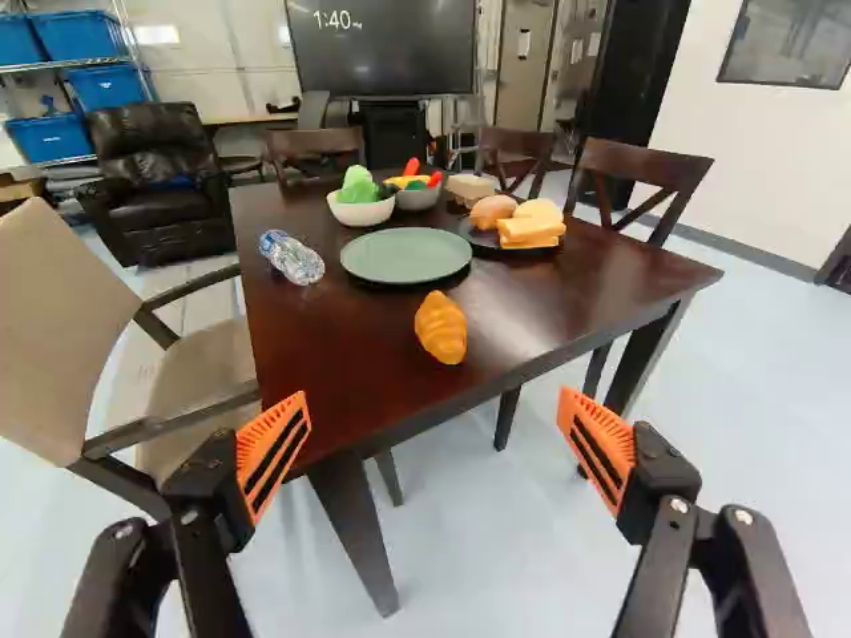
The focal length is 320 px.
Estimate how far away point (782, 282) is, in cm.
196.6
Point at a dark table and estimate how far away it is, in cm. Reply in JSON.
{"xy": [559, 299], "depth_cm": 50.9}
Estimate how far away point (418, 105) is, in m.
3.056
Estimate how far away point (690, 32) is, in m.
2.184
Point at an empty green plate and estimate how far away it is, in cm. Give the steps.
Pixel: (406, 257)
Endpoints: (341, 258), (471, 258)
Apparent size = 471 − 341 = 130 px
Real size ≈ 24.6 cm
Depth = focal length × real size / apparent size = 320 × 24.6 / 130 = 60.6 cm
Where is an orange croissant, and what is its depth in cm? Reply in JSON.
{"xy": [439, 328], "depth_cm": 39.0}
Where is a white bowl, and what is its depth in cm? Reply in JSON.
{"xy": [361, 208], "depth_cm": 72.4}
